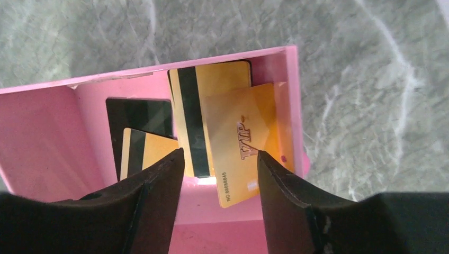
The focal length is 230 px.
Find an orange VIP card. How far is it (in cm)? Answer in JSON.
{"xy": [240, 109], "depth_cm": 15.7}
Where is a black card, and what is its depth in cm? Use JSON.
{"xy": [141, 115], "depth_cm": 18.2}
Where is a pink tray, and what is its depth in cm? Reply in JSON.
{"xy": [56, 158], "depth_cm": 16.4}
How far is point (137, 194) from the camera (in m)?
0.078
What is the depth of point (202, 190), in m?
0.203
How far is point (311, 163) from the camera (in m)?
0.188
